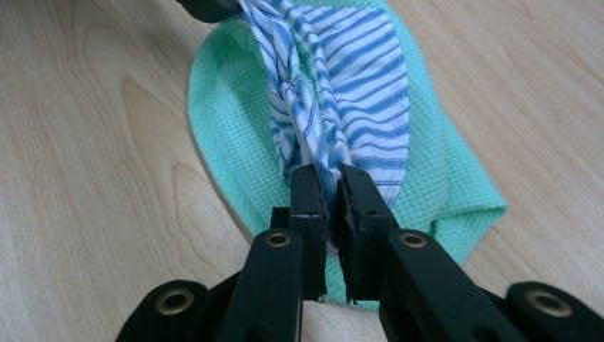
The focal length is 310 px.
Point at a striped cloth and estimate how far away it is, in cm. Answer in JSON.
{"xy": [329, 49], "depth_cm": 14.3}
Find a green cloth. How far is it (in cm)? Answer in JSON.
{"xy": [449, 205], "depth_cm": 14.4}
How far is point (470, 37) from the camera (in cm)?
21.4
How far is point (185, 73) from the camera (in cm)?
16.4
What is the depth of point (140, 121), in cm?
14.8
